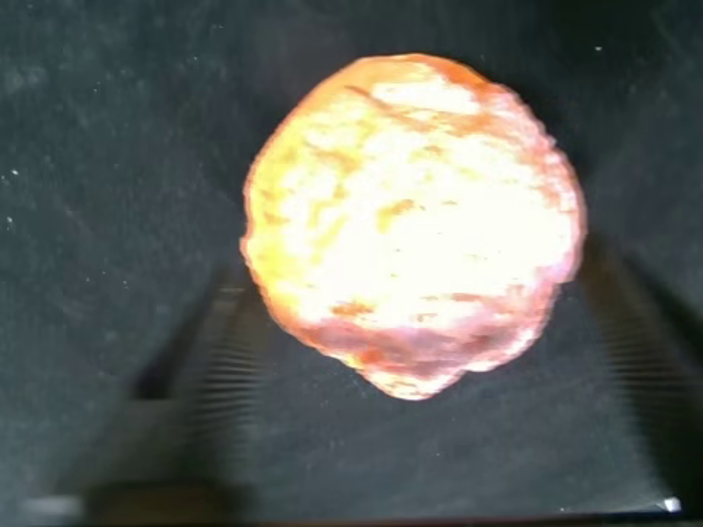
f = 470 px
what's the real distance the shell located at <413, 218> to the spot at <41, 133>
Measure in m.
0.095
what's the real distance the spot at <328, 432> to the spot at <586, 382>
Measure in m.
0.103
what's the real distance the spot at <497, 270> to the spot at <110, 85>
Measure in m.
0.093
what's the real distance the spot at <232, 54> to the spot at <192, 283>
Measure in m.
0.068
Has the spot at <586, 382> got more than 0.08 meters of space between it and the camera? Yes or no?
yes
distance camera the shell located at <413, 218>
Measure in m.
0.074
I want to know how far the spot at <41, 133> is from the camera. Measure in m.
0.115
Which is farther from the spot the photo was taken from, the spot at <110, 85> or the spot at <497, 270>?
spot at <110, 85>
